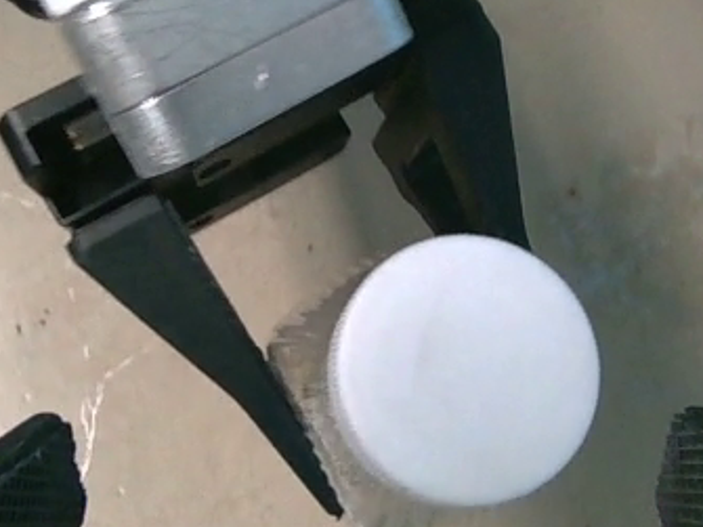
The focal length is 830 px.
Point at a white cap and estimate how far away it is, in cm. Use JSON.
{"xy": [466, 355], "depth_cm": 11.7}
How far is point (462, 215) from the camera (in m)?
0.19
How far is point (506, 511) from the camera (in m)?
0.31
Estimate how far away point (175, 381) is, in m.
0.31
